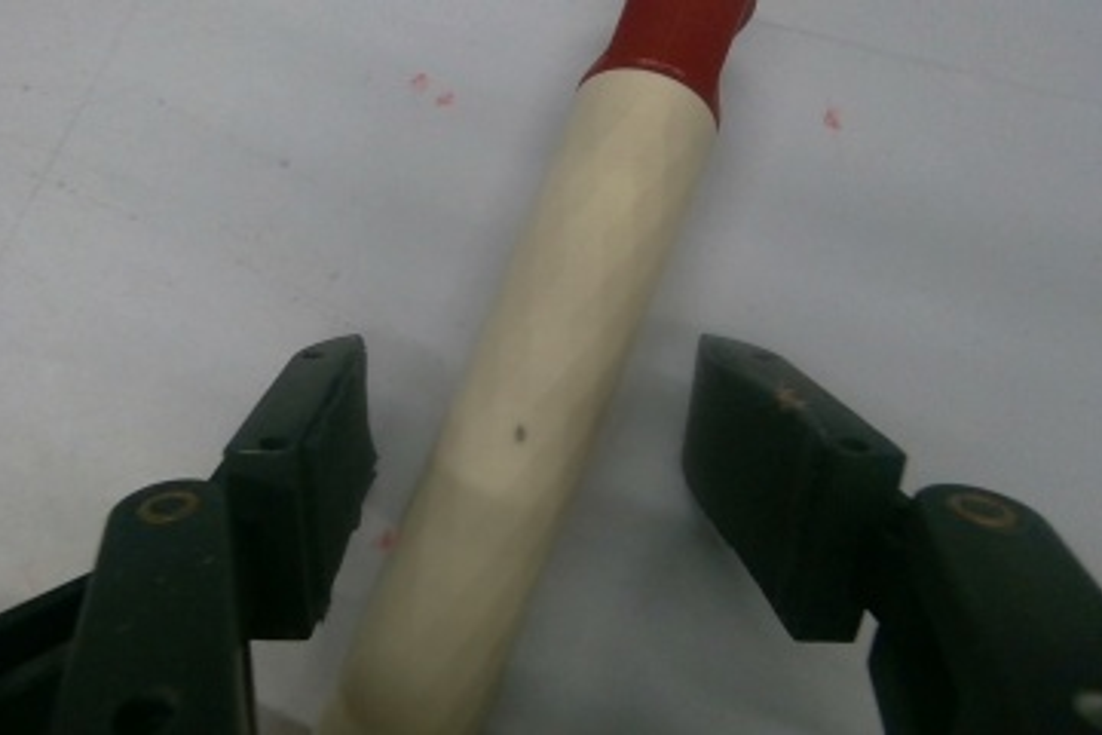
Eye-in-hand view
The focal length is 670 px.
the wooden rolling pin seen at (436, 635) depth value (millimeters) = 92
